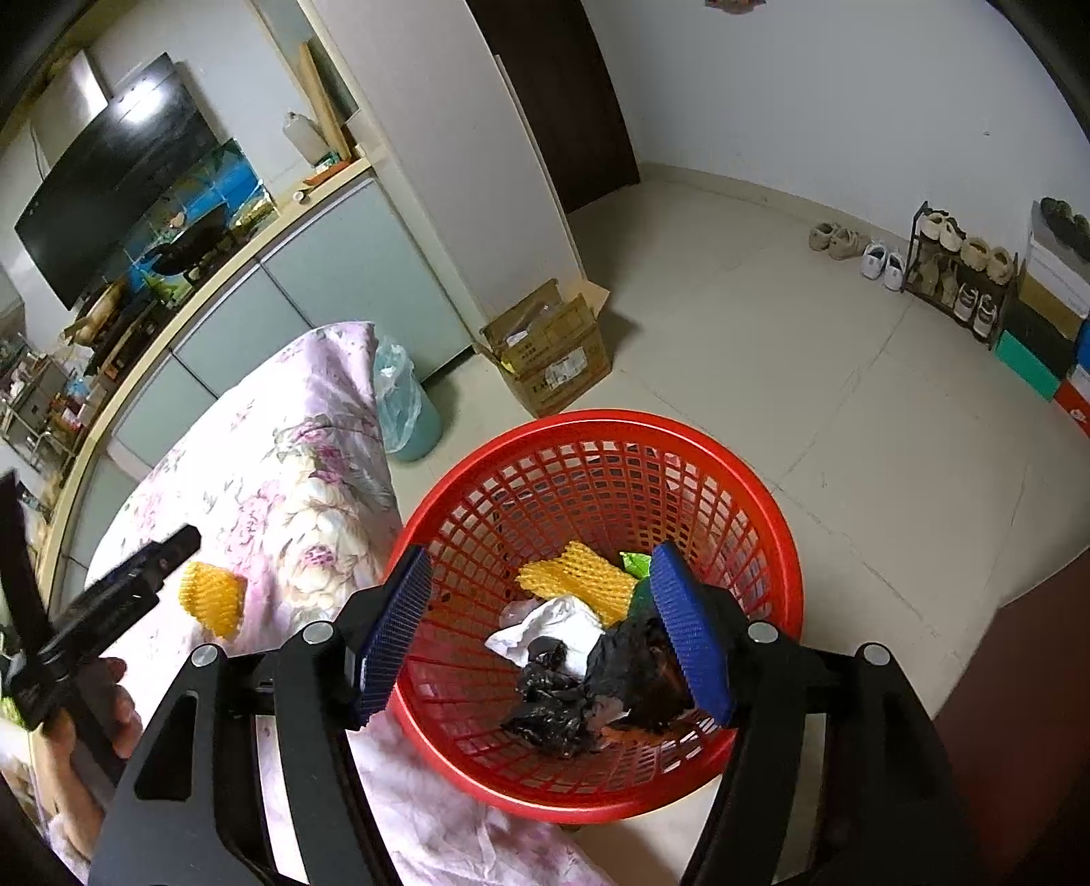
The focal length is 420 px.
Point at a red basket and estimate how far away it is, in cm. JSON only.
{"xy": [614, 481], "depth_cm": 25.6}
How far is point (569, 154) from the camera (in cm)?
167.6
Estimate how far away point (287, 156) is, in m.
1.04
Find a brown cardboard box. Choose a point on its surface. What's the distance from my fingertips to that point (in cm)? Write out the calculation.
Where the fingertips would meet: at (544, 563), depth ≈ 12.9 cm
Brown cardboard box: at (546, 345), depth ≈ 99.6 cm
Forward = object depth - fingertip depth = 99.6 - 12.9 = 86.7 cm
Right of the fingertips ≈ 1.3 cm
Down from the fingertips ≈ -28.2 cm
Distance = √(forward² + right² + down²) = √(86.7² + 1.3² + (-28.2)²) = 91.2 cm
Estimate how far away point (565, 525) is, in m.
0.29
